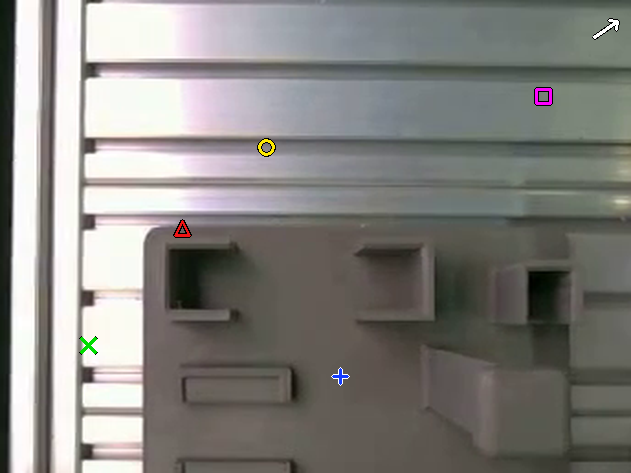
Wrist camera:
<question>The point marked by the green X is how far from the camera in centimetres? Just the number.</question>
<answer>37.0</answer>
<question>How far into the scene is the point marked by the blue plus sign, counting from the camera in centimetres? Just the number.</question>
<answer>36.6</answer>
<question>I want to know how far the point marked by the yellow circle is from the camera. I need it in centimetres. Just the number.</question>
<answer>38.4</answer>
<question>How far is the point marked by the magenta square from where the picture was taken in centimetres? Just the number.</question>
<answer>39.3</answer>
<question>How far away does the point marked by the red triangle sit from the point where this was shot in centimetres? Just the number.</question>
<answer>37.2</answer>
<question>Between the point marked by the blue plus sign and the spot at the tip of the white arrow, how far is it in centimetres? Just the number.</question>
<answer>23.8</answer>
